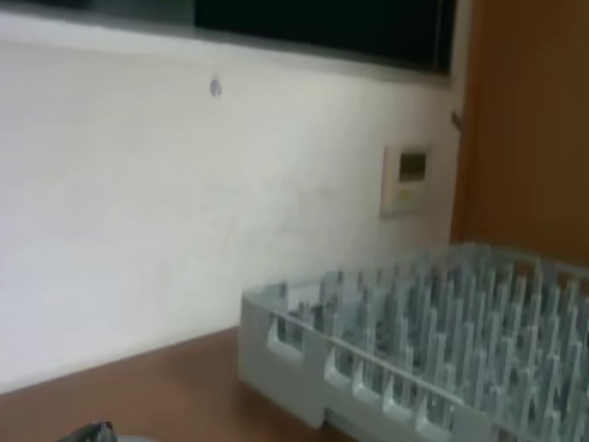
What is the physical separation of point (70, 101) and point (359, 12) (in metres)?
0.467

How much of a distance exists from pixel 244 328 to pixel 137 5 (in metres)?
0.380

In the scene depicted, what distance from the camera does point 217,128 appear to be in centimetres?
76.1

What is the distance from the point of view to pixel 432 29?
3.371 ft

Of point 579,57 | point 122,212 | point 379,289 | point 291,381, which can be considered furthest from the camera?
point 579,57

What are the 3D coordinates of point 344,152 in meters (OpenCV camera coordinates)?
(0.085, -0.112, 0.925)

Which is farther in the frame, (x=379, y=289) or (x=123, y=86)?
(x=379, y=289)

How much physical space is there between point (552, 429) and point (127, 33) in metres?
0.624

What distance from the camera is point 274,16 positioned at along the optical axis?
78.6 centimetres

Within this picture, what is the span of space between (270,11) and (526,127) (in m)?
0.571

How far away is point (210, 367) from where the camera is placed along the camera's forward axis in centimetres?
69.8

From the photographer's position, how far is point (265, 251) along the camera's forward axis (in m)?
0.849

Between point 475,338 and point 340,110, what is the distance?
0.418 meters

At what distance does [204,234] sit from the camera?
775 mm

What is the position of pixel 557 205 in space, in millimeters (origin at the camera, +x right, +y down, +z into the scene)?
(511, -32, 1015)

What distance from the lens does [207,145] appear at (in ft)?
2.480

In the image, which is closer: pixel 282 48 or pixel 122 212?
pixel 122 212

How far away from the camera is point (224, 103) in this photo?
760mm

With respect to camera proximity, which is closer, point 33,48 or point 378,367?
point 378,367

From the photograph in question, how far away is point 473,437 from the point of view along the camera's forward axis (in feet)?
1.370

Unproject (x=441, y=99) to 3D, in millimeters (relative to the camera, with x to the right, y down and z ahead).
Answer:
(293, -241, 1084)

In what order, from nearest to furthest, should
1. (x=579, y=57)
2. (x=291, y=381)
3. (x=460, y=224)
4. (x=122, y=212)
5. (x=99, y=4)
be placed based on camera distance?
(x=291, y=381) → (x=99, y=4) → (x=122, y=212) → (x=579, y=57) → (x=460, y=224)

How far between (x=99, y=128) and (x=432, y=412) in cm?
46.9
